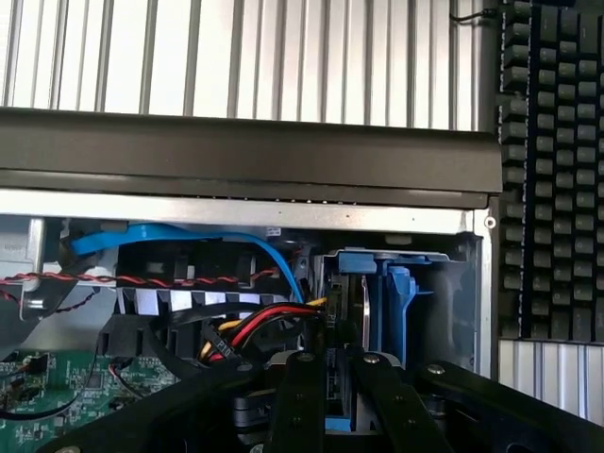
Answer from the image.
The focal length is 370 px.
Measured from the camera, the surface at [595, 278] is 30 cm away.
The camera is separated from the surface at [568, 75] by 31 cm.
Checking the surface at [189, 253] against the surface at [97, 211], the farther from the camera turns out to be the surface at [189, 253].
From the lens, the surface at [78, 203] is about 15 cm away.
